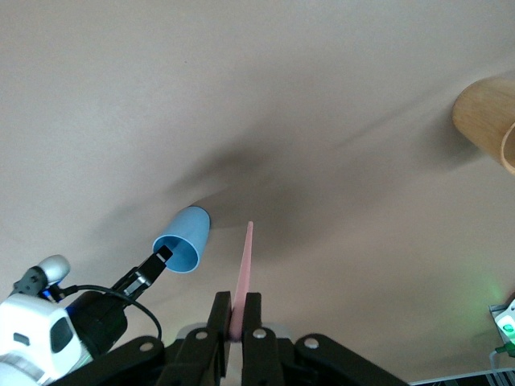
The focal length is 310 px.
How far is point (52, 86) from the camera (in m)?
0.470
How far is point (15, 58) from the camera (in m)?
0.455
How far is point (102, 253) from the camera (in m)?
0.646
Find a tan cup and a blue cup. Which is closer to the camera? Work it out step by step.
Tan cup: at (484, 110), depth ≈ 36.0 cm
Blue cup: at (185, 236), depth ≈ 45.7 cm
Depths: 36.0 < 45.7
Closer: tan cup
